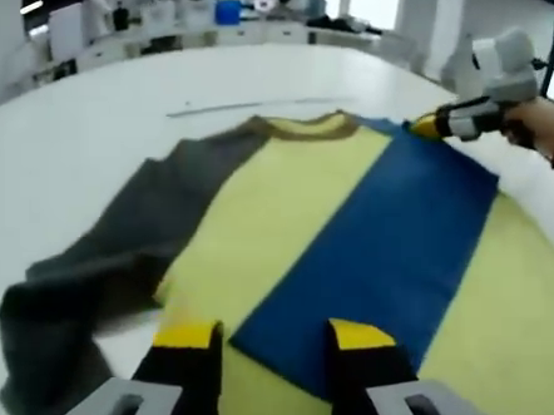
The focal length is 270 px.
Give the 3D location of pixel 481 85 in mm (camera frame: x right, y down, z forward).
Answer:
(3345, -1978, 3027)

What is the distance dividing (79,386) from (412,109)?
1.732 feet

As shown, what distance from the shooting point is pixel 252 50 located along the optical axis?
69.1 cm

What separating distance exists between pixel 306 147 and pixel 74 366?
251 mm

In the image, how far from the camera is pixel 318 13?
12.146ft

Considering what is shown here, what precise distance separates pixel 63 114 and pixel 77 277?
41.9 cm

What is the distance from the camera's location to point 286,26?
1.932 meters

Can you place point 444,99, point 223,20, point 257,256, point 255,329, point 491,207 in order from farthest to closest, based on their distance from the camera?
point 223,20 → point 444,99 → point 491,207 → point 257,256 → point 255,329

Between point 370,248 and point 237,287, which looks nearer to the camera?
point 237,287

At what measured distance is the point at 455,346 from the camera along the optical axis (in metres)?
0.111

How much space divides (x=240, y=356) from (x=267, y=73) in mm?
499

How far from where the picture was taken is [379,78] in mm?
552

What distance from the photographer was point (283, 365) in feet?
0.346

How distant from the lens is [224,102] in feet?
1.125

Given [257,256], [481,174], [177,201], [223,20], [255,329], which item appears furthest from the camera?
[223,20]

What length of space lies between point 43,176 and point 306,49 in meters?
0.835

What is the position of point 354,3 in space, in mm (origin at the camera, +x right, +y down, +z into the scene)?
(1634, -4248, 4168)

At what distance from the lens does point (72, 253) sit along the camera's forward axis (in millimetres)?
136

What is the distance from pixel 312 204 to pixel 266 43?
224.9 centimetres

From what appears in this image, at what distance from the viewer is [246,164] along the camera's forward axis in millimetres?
224

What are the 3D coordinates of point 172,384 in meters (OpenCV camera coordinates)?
(-0.031, 0.053, 0.062)

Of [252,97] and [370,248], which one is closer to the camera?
[370,248]

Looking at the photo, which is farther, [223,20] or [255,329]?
[223,20]
